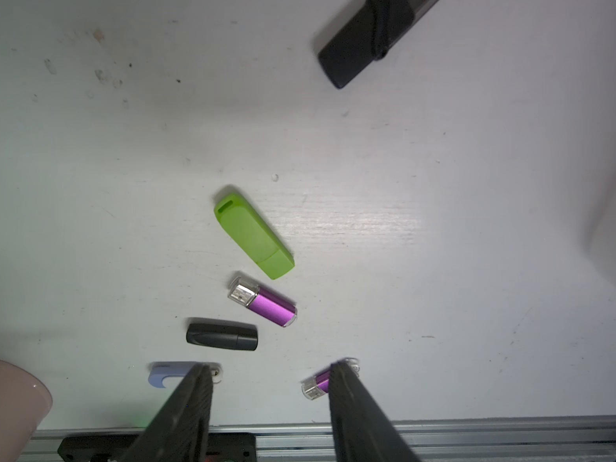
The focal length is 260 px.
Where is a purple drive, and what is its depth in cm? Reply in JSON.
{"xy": [249, 295], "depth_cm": 17.4}
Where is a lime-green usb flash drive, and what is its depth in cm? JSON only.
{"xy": [238, 218], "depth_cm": 14.5}
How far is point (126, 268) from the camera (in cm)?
17.0
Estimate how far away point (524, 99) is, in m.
0.13
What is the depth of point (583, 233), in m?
0.16
